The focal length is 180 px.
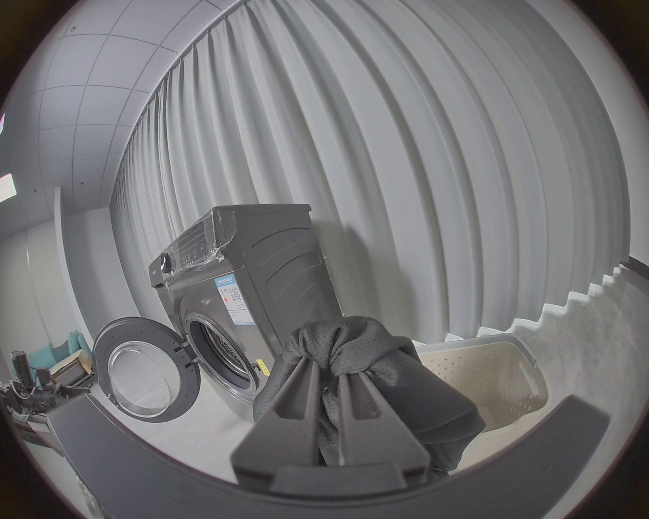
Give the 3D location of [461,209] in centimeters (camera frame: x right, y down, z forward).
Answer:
(54.5, -19.8, 58.0)

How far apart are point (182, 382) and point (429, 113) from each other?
4.794 feet

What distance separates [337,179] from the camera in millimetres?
744

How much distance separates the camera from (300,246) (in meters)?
0.534

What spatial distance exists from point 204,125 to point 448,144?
1439 millimetres

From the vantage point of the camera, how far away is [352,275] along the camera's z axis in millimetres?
870

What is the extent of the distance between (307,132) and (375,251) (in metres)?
0.667

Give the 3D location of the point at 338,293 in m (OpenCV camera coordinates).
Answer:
(0.068, 0.168, 0.845)

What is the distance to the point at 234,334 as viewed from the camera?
1.197ft

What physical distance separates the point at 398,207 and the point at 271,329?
0.673 meters

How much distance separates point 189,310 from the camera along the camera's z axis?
46.3 cm

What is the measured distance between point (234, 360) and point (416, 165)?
1.105 metres

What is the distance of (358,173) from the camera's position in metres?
0.702

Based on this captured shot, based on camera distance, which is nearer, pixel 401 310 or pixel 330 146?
pixel 330 146

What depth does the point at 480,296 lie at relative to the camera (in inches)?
25.24

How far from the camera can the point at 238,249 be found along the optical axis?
1.043 feet

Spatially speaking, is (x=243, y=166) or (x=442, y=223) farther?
(x=243, y=166)

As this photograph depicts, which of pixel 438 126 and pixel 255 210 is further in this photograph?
pixel 438 126

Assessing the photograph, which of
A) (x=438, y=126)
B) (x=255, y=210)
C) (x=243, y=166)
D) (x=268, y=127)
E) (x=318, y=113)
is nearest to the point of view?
(x=255, y=210)

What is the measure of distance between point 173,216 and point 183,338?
110.2 cm

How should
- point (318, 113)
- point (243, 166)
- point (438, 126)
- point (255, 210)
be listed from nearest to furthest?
point (255, 210), point (438, 126), point (318, 113), point (243, 166)

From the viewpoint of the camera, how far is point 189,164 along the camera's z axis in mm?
969

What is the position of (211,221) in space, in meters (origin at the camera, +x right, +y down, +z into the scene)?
(-0.215, -0.071, 0.293)
